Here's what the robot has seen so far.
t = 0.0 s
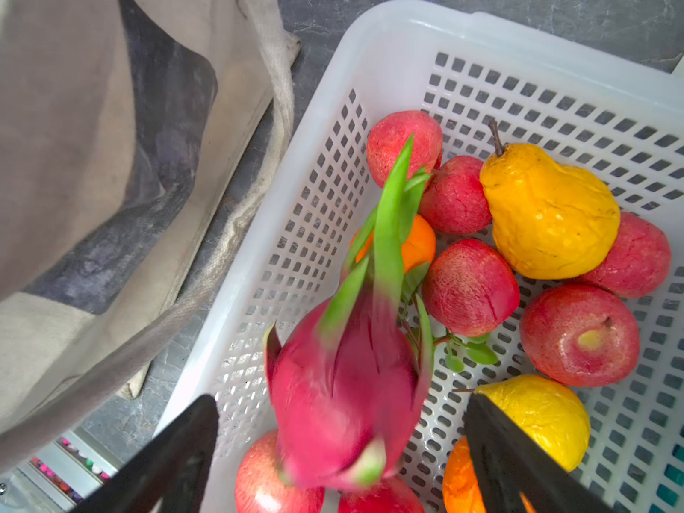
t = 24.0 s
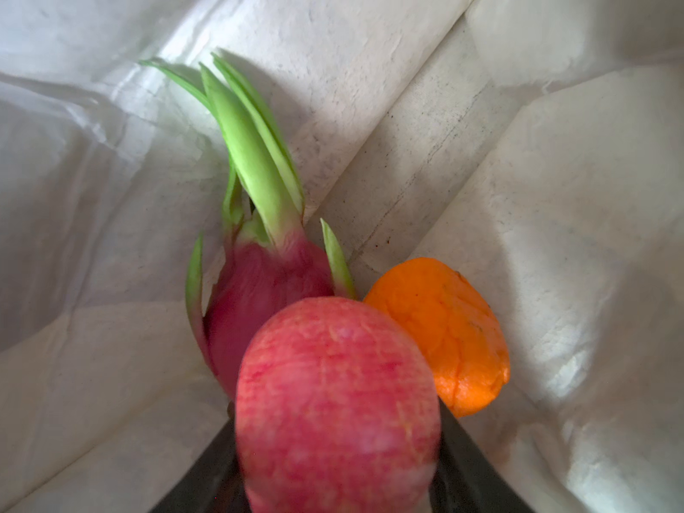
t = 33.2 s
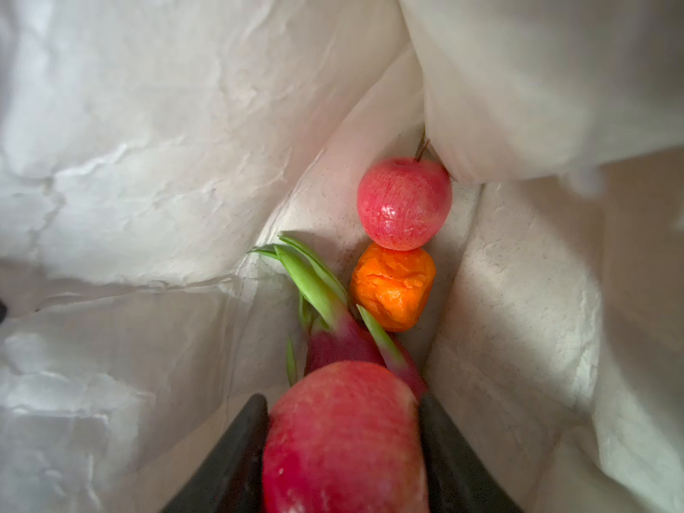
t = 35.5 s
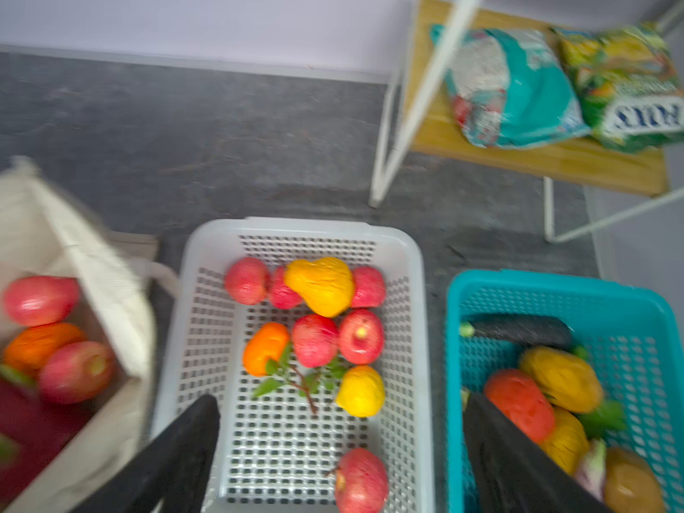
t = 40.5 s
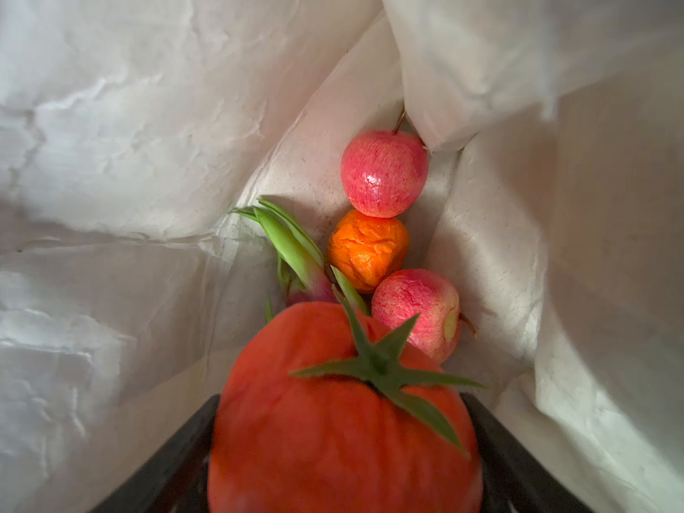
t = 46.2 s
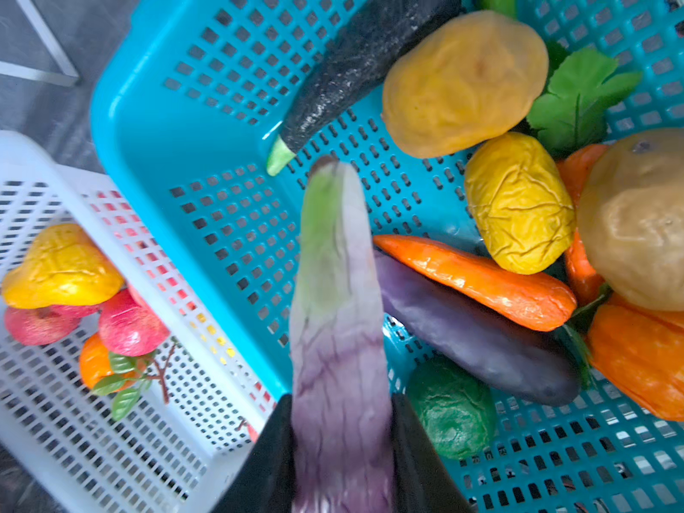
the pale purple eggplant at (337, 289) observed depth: 3.1 inches
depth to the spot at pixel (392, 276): 8.4 inches
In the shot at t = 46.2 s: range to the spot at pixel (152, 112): 6.0 inches
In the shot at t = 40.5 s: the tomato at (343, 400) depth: 2.7 inches
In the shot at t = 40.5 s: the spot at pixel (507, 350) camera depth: 7.4 inches
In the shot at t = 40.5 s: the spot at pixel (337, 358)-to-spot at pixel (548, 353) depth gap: 2.6 inches
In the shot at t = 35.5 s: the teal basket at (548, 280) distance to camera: 13.0 inches
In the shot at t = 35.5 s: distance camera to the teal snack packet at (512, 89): 11.1 inches
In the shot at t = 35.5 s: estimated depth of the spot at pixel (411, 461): 11.5 inches
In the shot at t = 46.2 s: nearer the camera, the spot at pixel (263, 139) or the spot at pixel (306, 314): the spot at pixel (306, 314)
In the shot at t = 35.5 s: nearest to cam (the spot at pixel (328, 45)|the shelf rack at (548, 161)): the shelf rack at (548, 161)
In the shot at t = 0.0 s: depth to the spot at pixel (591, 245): 6.3 inches
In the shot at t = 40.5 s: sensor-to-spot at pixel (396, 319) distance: 7.4 inches
